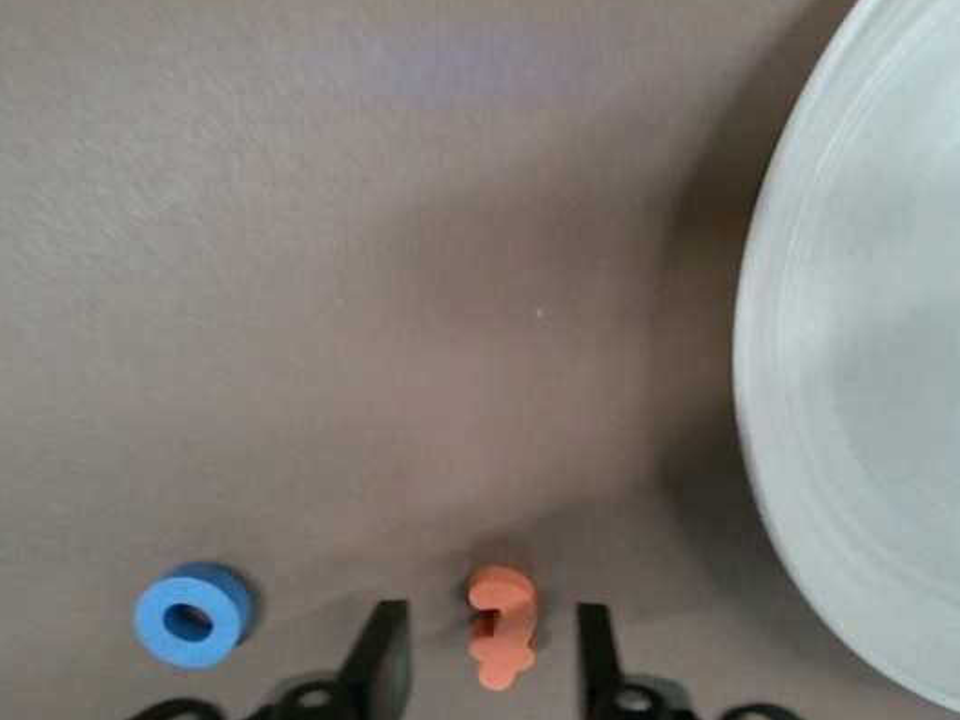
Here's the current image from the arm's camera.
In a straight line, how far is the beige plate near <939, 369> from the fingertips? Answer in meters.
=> The fingertips are 0.12 m from the beige plate near <939, 369>.
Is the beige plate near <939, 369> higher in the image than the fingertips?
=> Yes.
